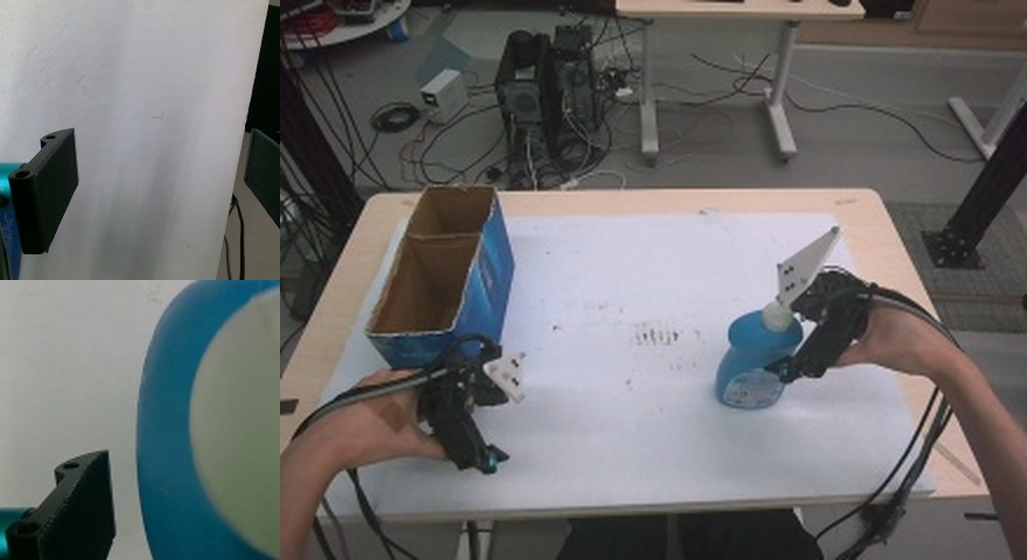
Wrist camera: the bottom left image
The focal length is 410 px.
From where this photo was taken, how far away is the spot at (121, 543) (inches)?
8.7
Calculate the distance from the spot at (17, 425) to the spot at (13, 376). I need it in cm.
3.1
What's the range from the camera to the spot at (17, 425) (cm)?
25.0
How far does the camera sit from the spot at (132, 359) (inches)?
9.9
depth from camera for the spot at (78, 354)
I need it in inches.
10.2
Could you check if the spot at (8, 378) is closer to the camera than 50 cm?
Yes
